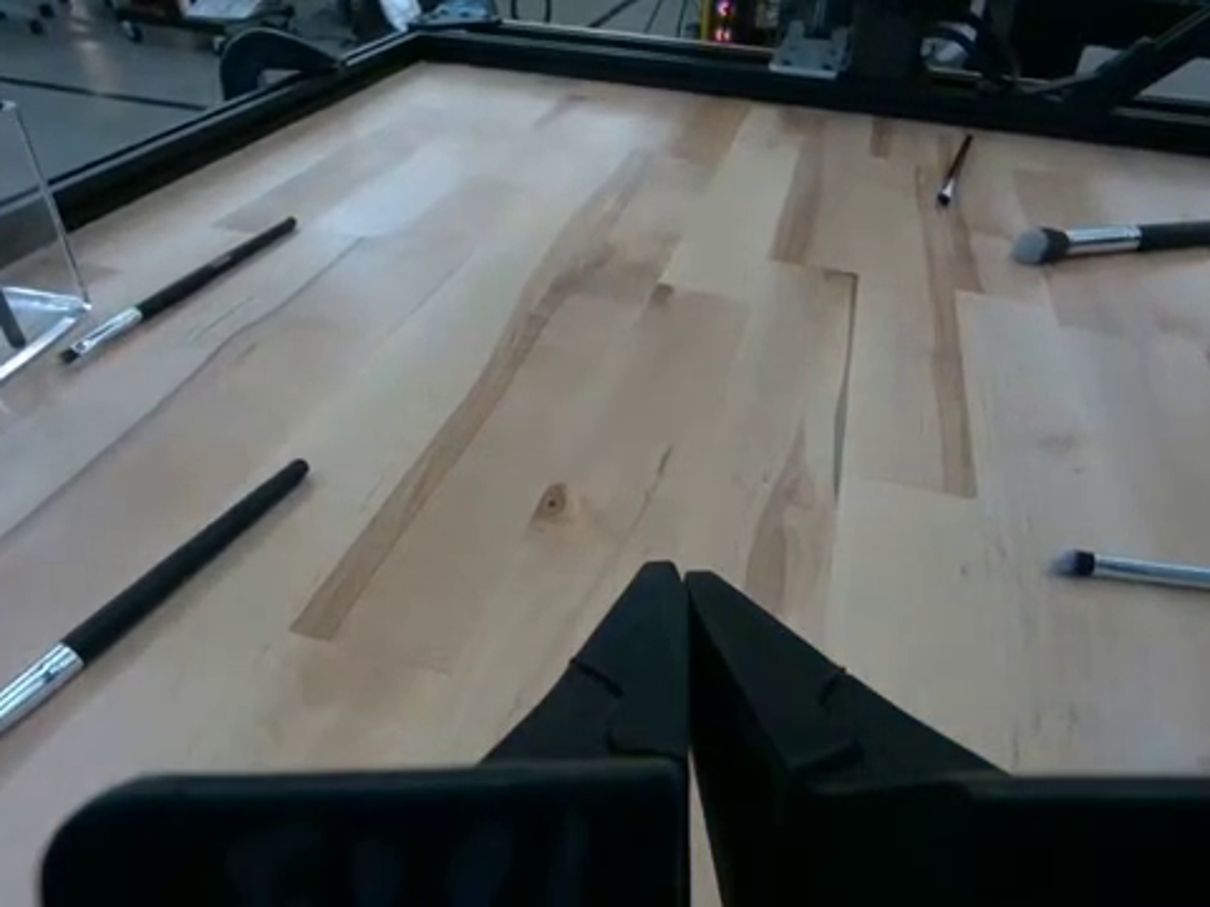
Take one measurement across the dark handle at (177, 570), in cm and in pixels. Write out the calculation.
Physical size ≈ 7.8 cm
Edge pixels: (73, 652), (306, 471)
Size in the image = sqrt((306 - 73)^2 + (652 - 471)^2) = 295 px
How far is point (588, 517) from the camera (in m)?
0.244
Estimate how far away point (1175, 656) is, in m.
0.213
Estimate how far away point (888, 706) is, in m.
0.069
